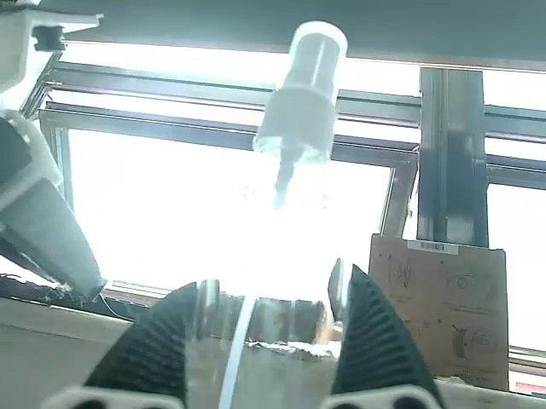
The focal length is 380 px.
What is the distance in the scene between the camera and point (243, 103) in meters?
0.864

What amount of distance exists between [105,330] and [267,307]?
448 mm

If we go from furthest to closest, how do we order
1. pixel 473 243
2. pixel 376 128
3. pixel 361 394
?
1. pixel 376 128
2. pixel 473 243
3. pixel 361 394

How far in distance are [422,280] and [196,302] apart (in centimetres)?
49.2

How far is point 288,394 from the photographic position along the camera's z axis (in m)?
0.097

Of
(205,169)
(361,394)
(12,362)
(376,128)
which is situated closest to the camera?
(361,394)

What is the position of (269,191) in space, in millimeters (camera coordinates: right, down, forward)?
(-4, -4, 109)

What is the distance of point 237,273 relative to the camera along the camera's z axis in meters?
0.103

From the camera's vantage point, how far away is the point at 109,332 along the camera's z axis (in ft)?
1.551

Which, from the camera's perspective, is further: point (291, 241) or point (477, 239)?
point (477, 239)

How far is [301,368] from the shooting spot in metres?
0.098

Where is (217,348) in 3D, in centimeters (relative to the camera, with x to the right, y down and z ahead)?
(-1.7, 3.7, 9.9)

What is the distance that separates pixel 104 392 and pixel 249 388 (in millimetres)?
36

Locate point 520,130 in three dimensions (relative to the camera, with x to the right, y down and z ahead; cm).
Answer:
(44.4, -13.9, 72.0)

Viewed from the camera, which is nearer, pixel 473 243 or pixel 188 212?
pixel 473 243

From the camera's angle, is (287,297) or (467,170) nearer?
(287,297)

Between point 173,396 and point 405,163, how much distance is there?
819 mm

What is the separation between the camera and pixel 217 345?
0.326 ft

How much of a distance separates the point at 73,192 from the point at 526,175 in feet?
3.443

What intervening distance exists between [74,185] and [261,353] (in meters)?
1.059

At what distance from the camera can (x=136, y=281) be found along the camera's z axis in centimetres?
108.2

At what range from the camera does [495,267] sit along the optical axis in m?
0.533

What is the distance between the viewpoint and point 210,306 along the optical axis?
0.102m
